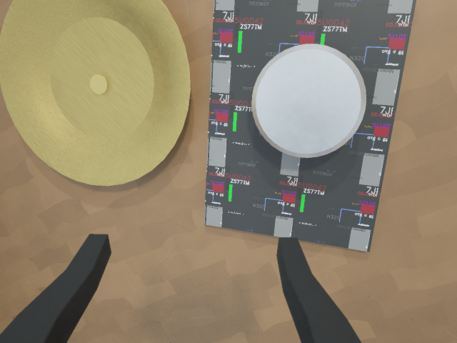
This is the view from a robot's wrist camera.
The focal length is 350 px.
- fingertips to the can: 6in
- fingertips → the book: 7in
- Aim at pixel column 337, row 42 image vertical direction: Up
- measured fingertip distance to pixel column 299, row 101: 6in
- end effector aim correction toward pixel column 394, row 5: Right by 6in; up by 3in
